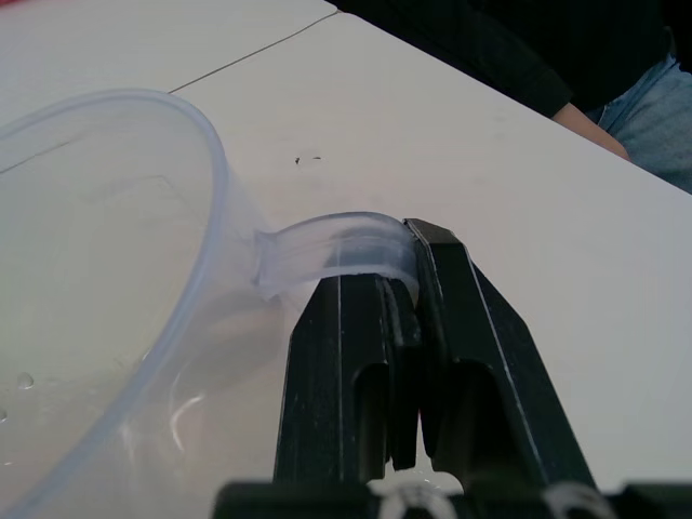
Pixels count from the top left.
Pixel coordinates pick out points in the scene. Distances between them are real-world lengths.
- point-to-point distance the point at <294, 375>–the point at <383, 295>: 0.02 meters.
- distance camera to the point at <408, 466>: 0.07 meters.
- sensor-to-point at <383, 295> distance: 0.07 meters.
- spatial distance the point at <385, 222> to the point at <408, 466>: 0.04 meters.
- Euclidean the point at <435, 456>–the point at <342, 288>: 0.03 meters.
